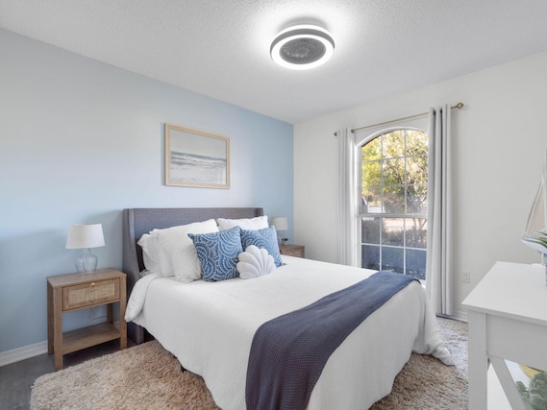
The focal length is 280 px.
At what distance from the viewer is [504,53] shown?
2419 millimetres

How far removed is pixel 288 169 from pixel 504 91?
2697mm

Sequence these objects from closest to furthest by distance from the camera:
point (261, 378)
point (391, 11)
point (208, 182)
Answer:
point (261, 378)
point (391, 11)
point (208, 182)

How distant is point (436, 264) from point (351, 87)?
2097mm

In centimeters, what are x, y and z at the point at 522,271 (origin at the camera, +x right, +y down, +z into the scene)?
(131, 35, 145)

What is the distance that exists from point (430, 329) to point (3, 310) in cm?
321

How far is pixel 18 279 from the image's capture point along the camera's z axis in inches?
89.0

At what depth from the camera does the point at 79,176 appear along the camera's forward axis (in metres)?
2.54

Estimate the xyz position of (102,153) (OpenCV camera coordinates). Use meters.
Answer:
(-1.56, -0.48, 2.66)

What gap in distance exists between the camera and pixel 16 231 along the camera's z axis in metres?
2.26

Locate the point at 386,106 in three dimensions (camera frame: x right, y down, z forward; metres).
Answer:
(1.38, -1.20, 3.41)

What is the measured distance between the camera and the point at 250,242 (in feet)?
8.64

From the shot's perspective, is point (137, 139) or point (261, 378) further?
point (137, 139)

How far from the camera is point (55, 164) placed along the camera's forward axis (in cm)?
242

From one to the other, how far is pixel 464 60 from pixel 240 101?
2.38 metres

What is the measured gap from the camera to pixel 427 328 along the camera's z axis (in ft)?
6.88

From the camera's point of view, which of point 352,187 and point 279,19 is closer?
point 279,19

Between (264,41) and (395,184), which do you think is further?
(395,184)

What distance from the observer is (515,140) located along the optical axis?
254 cm

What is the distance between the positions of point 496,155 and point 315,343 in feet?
8.61

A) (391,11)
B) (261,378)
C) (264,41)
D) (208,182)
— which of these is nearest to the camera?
(261,378)

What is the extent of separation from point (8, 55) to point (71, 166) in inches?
35.6

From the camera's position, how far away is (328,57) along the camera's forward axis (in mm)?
2268
